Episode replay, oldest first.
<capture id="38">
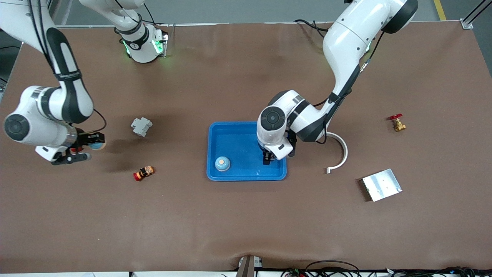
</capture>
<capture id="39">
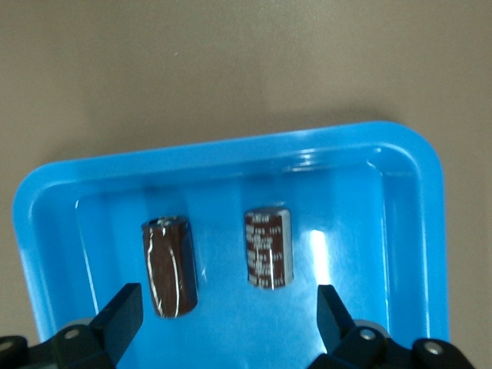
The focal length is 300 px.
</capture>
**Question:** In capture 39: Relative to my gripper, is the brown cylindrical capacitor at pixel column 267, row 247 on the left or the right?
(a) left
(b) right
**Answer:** b

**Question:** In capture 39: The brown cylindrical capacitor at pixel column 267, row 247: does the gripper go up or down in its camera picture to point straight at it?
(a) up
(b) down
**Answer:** a

